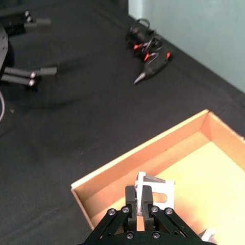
Which lies at the greater depth: the spot at pixel (157,174) or the spot at pixel (215,89)? Use a full sentence.
For the spot at pixel (157,174) versus the spot at pixel (215,89), the deeper object is the spot at pixel (215,89).

Depth to the spot at pixel (122,21), please. A rough figure will do. Use a full sentence.
The spot at pixel (122,21) has a depth from the camera of 52 centimetres.

Quick one: the spot at pixel (75,54) nearer the lens than the spot at pixel (160,214)? (yes/no)
No.

What's the distance from my viewpoint to the spot at pixel (243,44)? A rough figure will do. Use a full sentence.
Along the camera's viewing axis, the spot at pixel (243,44) is 60 centimetres out.

Let me know the depth of the spot at pixel (239,111). A rough figure will do. Use a full sentence.
The distance from the camera to the spot at pixel (239,111) is 33 centimetres.

